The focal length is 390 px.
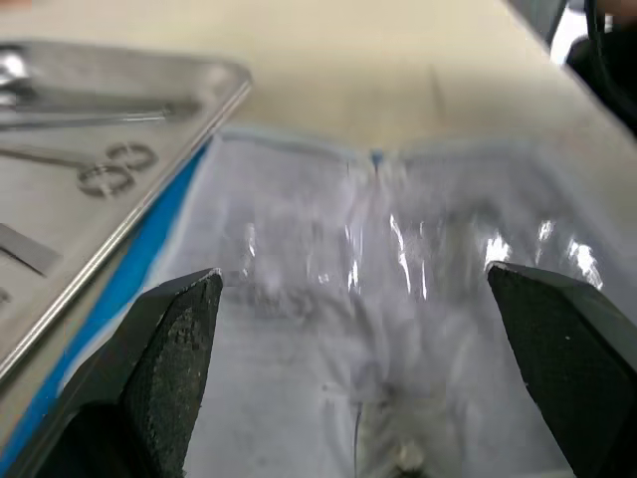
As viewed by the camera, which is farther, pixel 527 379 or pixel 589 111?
pixel 589 111

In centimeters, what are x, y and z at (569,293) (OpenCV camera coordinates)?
(4.6, 1.0, 7.2)

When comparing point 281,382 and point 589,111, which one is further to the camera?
point 589,111

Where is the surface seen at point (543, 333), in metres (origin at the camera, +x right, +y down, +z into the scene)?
(0.044, 0.019, 0.077)

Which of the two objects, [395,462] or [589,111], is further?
[589,111]

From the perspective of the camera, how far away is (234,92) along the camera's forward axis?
0.28m

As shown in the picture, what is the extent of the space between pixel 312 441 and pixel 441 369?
0.04 meters

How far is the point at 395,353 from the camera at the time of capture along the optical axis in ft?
0.39

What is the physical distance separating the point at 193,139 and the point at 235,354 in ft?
0.49

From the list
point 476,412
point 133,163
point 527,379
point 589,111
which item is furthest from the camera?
point 589,111

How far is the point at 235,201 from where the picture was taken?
0.18m

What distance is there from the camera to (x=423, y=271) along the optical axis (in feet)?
0.47

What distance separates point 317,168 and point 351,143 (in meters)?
0.04

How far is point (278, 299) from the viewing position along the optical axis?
136mm

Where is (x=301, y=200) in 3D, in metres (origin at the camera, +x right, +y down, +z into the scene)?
(-0.008, -0.017, 0.177)

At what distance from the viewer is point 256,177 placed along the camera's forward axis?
19.2cm

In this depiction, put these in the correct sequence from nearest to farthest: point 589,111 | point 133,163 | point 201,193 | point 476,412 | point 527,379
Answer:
1. point 527,379
2. point 476,412
3. point 201,193
4. point 133,163
5. point 589,111

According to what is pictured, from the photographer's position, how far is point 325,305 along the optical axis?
5.25 inches

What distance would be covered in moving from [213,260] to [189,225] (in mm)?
26

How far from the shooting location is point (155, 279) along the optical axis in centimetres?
14.4

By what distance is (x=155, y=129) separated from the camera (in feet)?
0.79

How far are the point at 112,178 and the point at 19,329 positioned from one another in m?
0.09
